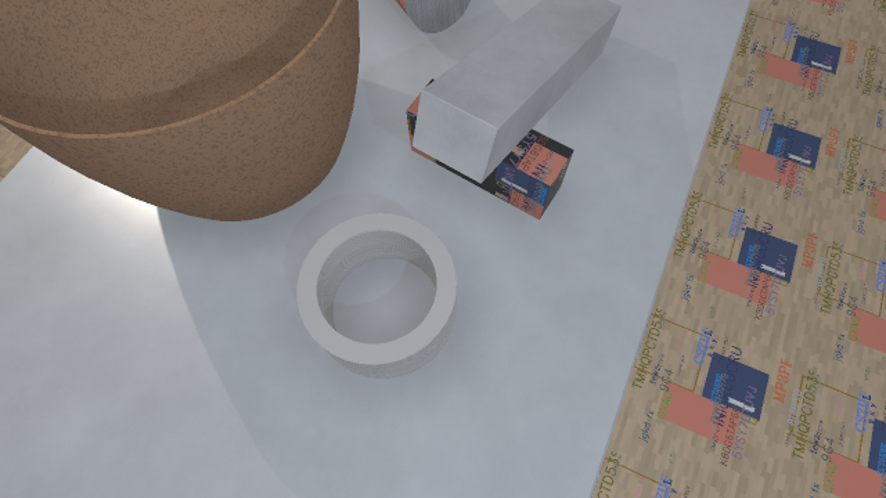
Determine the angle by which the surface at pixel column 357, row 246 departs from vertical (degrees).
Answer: 0°
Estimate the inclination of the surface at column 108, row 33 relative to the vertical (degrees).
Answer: 15°
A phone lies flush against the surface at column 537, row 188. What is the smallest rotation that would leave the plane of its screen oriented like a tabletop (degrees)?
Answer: 89°
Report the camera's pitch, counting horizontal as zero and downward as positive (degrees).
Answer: 67°
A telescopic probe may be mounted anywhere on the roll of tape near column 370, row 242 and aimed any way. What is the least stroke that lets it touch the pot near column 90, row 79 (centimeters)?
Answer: 4.3 centimetres
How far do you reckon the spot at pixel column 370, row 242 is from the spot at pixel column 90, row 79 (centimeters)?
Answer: 24.4 centimetres
